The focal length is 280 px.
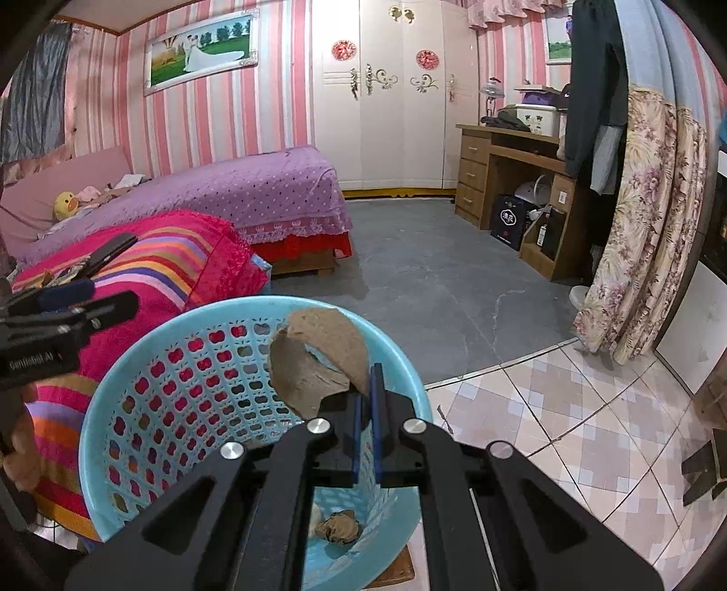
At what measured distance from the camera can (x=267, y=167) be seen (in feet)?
3.684

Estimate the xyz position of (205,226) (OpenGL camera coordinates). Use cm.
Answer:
(-30.1, 13.6, -45.8)

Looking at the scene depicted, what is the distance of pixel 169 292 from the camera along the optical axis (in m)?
0.304

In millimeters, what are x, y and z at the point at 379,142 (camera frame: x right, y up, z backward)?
(134, 1355, -2170)

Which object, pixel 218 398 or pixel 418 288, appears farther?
pixel 418 288

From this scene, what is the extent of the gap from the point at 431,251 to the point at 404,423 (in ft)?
4.906

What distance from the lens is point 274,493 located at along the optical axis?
0.162 feet

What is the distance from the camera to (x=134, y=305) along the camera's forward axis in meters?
0.127

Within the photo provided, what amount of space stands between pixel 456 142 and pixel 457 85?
23.42 inches

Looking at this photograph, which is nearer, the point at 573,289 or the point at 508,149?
the point at 573,289

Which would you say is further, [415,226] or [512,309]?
[415,226]

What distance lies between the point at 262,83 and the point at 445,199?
221.8 cm

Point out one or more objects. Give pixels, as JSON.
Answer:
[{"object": "torn brown cardboard scrap", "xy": [317, 358]}]

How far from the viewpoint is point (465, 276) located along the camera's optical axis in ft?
4.181

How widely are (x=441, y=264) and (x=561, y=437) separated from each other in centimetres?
99.6

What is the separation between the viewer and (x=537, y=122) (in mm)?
1296

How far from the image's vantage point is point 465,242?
5.331ft

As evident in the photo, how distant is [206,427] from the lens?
0.244m
